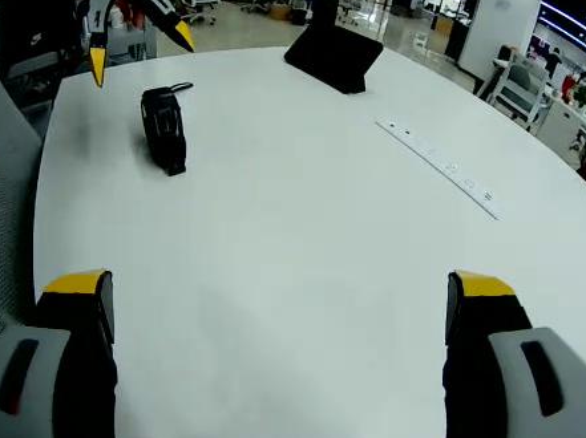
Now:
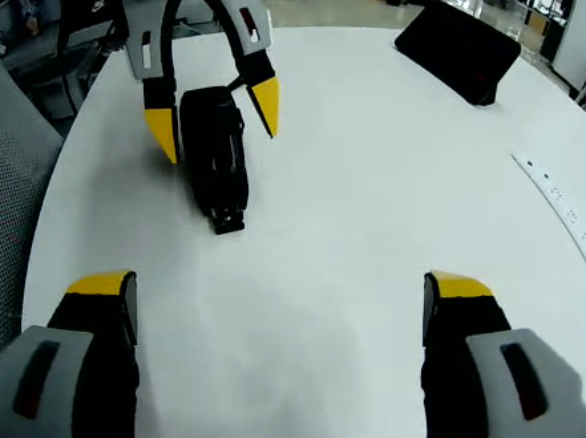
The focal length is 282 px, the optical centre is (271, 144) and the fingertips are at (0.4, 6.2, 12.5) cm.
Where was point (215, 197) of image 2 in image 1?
[165, 153]
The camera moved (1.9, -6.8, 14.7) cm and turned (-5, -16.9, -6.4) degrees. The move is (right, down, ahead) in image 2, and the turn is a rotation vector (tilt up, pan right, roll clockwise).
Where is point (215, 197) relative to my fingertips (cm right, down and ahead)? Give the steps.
Same point in image 1: (165, 153)
Lens distortion: small
Corrected for the turn = (165, 153) rotated by (5, 16.9, 6.4) degrees = (254, 122)
Disparity in y = 122 − 197 = -75 px
Pixels from centre = 122 − 144 = -22 px
Depth = (focal length × move down − pixels from centre × move ahead) ÷ disparity = (282 × (-6.8) − (-22) × 14.7) ÷ (-75) = (-1917.6 − (-323.4)) ÷ (-75) = -1594.2 ÷ (-75) = 21.3 cm
Right of the camera = (x − centre x) × depth ÷ focal length = (215 − 271) × 21.3 ÷ 282 = -4.2 cm
Down from the camera = (y − centre y) × depth ÷ focal length = (197 − 144) × 21.3 ÷ 282 = 4.0 cm
From the fingertips = (right, down, depth) − fingertips = (-4.2, 4.0, 21.3) − (0.4, 6.2, 12.5) = (-4.6, -2.2, 8.8) cm
Between the fingers? no
